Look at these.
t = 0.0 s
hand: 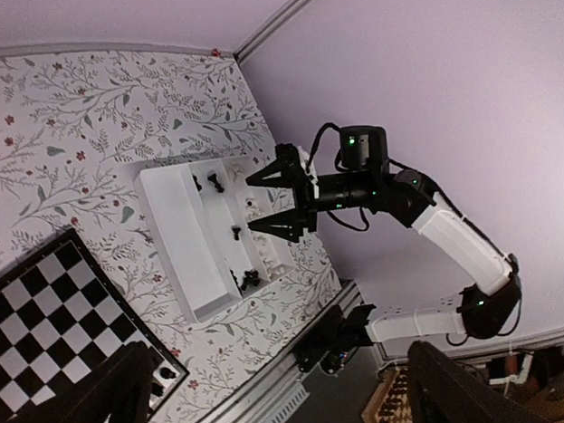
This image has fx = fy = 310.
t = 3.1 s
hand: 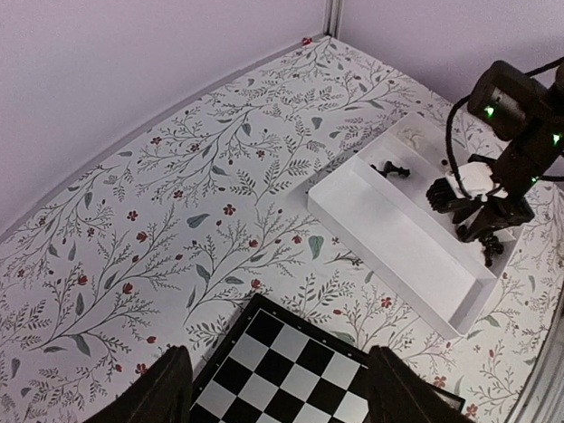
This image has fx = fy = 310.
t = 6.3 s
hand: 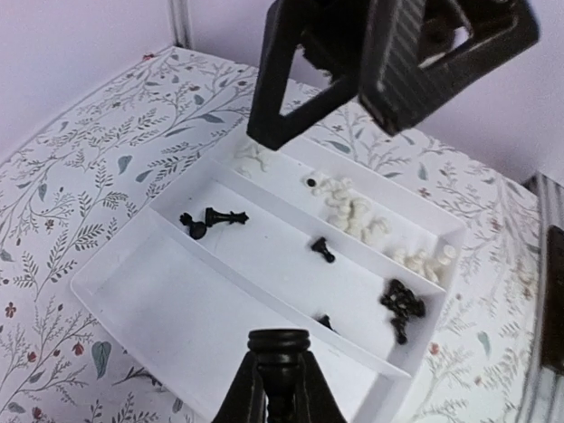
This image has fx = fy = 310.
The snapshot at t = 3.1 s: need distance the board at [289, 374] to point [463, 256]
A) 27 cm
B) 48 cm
A)
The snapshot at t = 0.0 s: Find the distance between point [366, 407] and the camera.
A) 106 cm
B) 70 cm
B)
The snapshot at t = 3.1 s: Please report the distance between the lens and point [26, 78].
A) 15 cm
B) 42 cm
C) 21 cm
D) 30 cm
D)
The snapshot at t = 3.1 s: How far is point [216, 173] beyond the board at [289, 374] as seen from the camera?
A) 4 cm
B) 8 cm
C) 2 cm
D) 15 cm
D)
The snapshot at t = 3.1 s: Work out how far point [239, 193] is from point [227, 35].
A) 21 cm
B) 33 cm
B)
